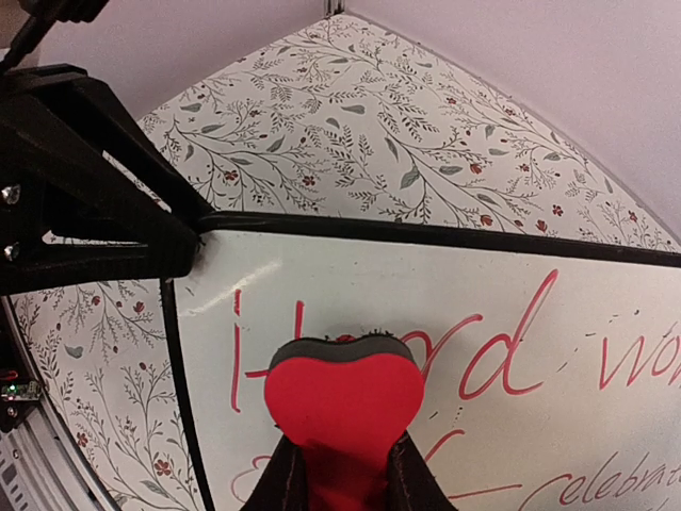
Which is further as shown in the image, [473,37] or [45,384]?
[473,37]

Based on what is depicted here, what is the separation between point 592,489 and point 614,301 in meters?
0.133

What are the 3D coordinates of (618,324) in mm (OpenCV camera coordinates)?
(116, 29, 119)

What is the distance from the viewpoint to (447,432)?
0.134 meters

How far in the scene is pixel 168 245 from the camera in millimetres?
104

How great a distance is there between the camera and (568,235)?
377mm

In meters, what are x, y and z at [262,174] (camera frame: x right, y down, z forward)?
(-0.088, -0.092, 0.398)

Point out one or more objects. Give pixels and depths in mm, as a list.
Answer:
- whiteboard [447, 285]: 116 mm
- red eraser [342, 397]: 78 mm

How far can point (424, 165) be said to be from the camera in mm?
411

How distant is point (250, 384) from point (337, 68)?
49.0cm

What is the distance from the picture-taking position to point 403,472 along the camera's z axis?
68mm

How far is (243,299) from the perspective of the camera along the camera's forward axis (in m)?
0.120

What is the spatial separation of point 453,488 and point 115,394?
0.301m

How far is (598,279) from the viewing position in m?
0.114

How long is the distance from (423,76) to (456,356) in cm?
48.9

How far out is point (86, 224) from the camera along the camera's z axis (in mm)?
120

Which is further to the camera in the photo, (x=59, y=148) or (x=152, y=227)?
(x=152, y=227)

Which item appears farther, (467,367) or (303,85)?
(303,85)
